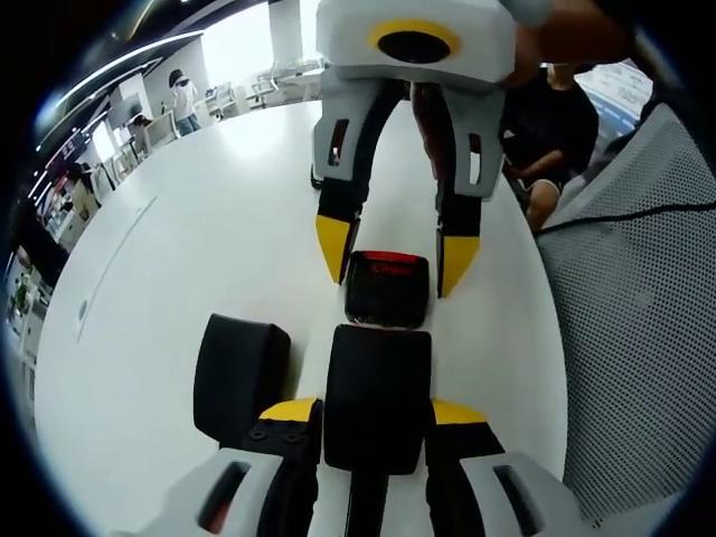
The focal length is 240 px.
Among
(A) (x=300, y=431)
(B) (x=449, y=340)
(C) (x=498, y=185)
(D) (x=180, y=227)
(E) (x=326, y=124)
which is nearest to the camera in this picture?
(A) (x=300, y=431)

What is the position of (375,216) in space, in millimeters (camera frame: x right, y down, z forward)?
(5, -62, 204)

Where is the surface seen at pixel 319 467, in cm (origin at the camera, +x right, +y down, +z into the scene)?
(-2.8, 10.0, 10.2)

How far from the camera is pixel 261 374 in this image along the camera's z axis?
10.5cm

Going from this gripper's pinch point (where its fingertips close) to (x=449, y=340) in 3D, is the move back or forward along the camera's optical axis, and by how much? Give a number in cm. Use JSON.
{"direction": "forward", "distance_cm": 2.8}

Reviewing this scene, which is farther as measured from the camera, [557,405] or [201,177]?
[201,177]

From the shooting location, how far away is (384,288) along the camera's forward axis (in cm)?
13.4

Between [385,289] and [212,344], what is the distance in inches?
4.05

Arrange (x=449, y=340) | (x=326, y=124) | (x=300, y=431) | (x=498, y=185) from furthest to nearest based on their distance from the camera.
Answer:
1. (x=498, y=185)
2. (x=449, y=340)
3. (x=326, y=124)
4. (x=300, y=431)

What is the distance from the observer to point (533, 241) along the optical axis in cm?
19.5

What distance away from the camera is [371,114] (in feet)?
0.34

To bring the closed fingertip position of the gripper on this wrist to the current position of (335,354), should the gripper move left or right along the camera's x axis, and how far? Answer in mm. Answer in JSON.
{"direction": "left", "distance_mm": 20}

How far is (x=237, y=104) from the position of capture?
2.13 metres

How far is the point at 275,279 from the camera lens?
0.551 feet

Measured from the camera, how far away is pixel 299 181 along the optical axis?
0.24 meters

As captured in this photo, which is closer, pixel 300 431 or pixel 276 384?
pixel 300 431

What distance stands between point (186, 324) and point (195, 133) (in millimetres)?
703

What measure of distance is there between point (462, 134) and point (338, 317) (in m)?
0.13

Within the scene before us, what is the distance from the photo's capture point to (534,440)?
0.340 feet

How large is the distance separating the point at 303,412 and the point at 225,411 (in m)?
0.04

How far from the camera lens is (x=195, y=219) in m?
0.21

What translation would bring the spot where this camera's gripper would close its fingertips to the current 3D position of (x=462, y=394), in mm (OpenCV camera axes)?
(52, 6, 10)

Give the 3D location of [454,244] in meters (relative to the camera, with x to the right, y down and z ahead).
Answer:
(0.048, -0.024, 0.127)

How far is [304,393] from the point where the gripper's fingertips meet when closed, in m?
0.04

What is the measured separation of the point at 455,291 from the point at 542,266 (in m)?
0.10

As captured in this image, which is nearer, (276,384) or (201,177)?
(276,384)

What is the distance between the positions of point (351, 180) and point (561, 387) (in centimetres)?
19.9
